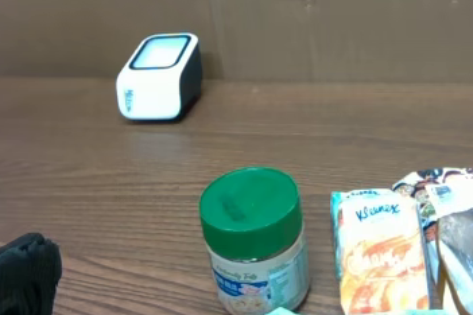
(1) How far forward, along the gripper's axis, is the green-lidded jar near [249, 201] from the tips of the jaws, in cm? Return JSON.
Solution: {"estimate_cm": 15.2}
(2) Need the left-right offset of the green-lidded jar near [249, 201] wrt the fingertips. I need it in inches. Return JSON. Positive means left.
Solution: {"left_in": 0.9}
